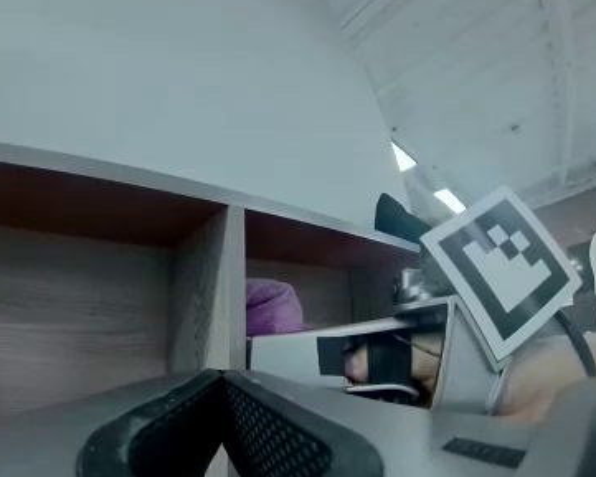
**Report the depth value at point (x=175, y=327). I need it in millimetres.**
198 millimetres or so.

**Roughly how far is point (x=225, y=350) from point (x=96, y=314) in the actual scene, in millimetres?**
Close to 148 millimetres.

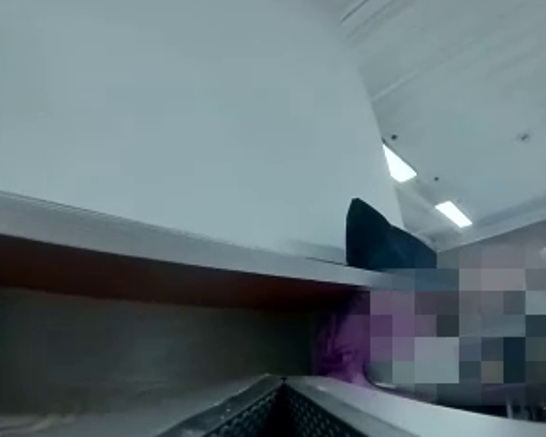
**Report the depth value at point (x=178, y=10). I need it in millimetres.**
378 millimetres or so.

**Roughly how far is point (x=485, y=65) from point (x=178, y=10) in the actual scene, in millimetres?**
Close to 2383 millimetres.

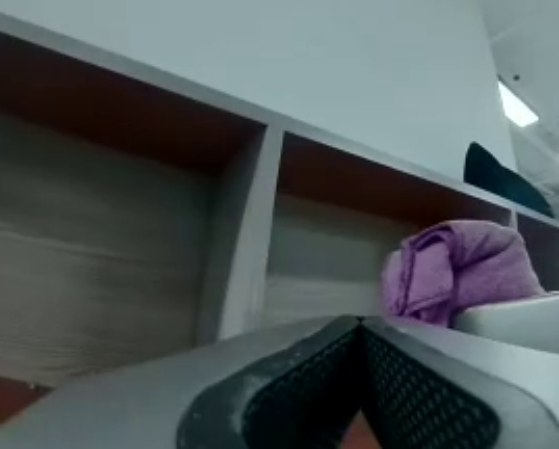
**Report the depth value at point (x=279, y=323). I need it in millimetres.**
322 millimetres or so.

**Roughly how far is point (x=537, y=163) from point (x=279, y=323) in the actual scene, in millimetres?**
Close to 4657 millimetres.

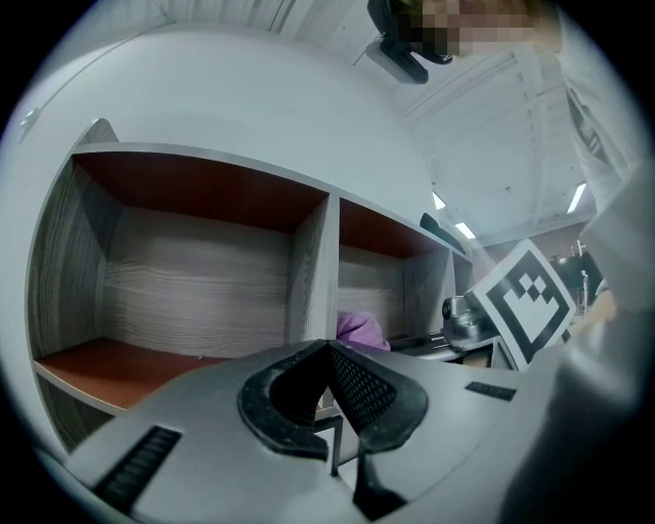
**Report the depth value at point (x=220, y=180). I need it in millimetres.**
122 millimetres or so.

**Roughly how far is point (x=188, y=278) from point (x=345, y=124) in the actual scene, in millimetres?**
Close to 608 millimetres.

